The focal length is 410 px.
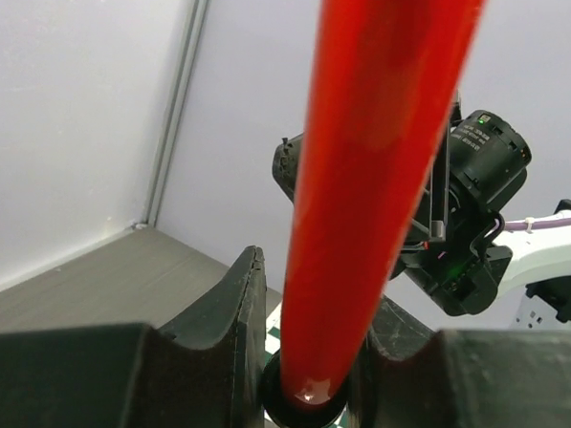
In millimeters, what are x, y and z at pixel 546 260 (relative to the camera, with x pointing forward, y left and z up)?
(382, -256, -45)

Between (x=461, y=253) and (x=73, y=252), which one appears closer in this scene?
(x=461, y=253)

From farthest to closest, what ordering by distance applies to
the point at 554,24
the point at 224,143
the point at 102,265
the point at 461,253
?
the point at 224,143, the point at 102,265, the point at 554,24, the point at 461,253

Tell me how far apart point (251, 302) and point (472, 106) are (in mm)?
774

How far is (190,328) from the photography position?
8.4cm

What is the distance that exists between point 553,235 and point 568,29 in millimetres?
483

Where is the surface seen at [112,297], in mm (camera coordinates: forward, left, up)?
(768, 310, -151)

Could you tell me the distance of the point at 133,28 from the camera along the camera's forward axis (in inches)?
29.82

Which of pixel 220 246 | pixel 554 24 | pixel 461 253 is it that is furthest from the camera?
pixel 220 246

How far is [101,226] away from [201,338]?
3.035 ft

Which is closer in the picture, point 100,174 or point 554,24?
point 554,24

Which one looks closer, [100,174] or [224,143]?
[100,174]

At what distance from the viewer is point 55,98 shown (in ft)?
2.21

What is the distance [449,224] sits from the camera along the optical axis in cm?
29.9

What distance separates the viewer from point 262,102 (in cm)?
89.2

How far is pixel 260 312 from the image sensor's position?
9.1 cm

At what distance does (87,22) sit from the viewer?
2.191 feet

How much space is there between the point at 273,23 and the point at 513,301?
0.75 m

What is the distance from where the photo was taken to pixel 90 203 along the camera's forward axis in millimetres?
854

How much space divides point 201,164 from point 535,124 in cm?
70.4

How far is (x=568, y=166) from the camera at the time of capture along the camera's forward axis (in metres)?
0.71

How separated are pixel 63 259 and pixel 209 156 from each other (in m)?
0.36

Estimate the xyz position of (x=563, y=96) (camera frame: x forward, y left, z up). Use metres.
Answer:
(0.690, -0.493, 0.208)
